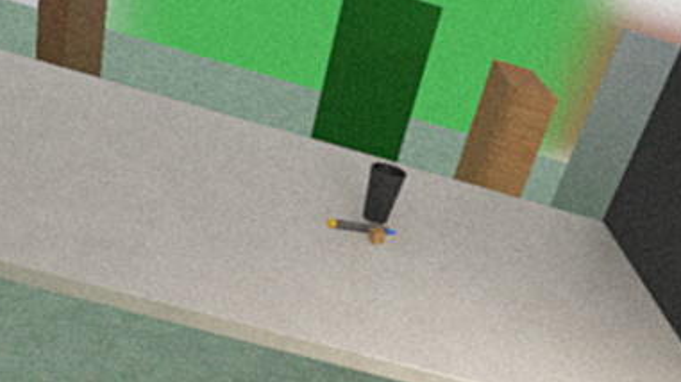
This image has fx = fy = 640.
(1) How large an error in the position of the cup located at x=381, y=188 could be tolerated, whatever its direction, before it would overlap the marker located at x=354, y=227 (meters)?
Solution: 0.036
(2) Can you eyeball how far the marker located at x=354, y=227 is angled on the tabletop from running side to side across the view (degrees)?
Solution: 9
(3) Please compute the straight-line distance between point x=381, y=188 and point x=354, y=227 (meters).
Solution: 0.095
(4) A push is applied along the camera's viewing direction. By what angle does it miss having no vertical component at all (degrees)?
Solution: 21
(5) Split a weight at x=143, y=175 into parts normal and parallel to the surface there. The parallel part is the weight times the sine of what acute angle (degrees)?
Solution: 0
